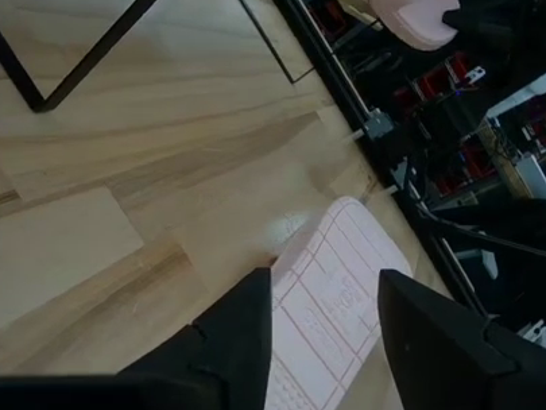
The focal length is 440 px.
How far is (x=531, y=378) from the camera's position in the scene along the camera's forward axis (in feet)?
0.18

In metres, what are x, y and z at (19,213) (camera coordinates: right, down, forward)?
(-0.120, 0.004, 0.209)

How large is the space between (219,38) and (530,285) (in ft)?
2.01

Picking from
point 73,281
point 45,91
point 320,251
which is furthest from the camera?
point 320,251

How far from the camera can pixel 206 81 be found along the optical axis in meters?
0.41

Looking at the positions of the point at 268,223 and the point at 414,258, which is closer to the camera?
the point at 268,223

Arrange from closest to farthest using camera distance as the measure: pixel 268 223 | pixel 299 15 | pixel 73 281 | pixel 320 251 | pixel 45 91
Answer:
1. pixel 73 281
2. pixel 45 91
3. pixel 320 251
4. pixel 268 223
5. pixel 299 15

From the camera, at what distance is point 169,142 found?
0.32 m

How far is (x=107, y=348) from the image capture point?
0.690 feet

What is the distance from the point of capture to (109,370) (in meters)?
0.21

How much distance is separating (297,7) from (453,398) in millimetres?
753

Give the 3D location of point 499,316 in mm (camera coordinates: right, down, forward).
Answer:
(393, 193, 736)

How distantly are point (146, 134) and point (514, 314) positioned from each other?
0.69 m

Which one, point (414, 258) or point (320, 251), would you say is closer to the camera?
point (320, 251)

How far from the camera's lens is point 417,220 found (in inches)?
28.92

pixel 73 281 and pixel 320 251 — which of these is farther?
pixel 320 251

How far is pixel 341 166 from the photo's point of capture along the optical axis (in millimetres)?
595

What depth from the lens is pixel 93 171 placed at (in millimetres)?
256

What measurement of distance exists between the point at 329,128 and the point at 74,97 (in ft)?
1.35

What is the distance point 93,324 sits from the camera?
0.21 metres

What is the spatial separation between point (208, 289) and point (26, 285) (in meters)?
0.11

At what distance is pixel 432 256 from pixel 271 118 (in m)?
0.42

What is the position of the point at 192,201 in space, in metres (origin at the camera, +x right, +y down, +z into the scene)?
(-0.057, -0.002, 0.313)
